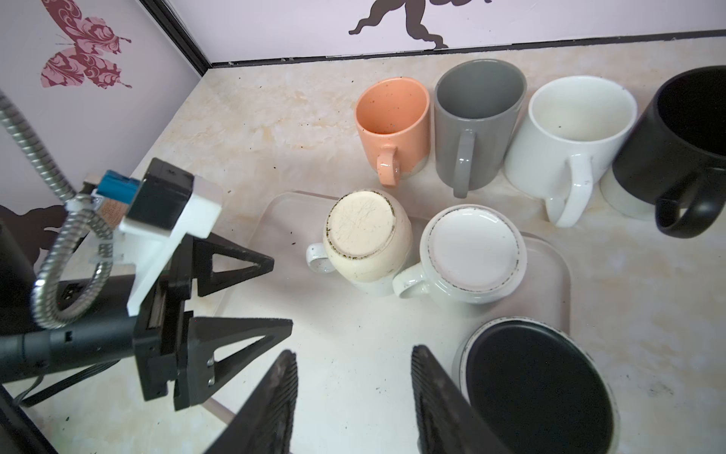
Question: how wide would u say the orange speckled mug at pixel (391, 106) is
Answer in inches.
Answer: 3.2 inches

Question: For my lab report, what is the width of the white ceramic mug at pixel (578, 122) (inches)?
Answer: 3.4 inches

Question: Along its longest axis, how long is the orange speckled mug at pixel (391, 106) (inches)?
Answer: 5.3 inches

